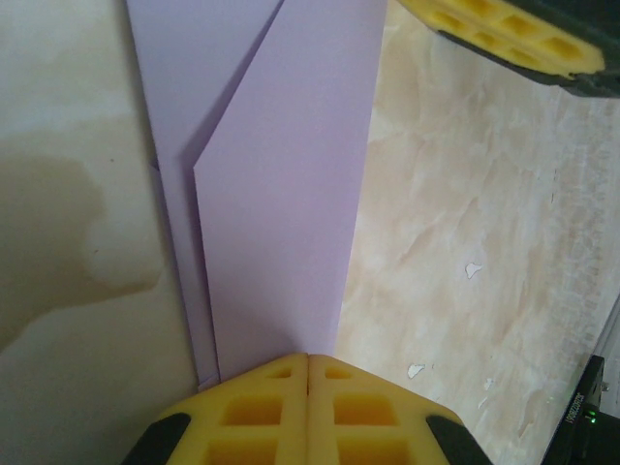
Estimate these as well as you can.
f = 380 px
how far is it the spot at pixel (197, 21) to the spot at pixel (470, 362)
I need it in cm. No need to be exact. 17
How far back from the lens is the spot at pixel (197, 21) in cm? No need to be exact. 7
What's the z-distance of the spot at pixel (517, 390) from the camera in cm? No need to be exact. 23
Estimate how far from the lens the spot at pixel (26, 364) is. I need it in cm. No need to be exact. 6
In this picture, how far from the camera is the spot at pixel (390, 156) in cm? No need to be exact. 11
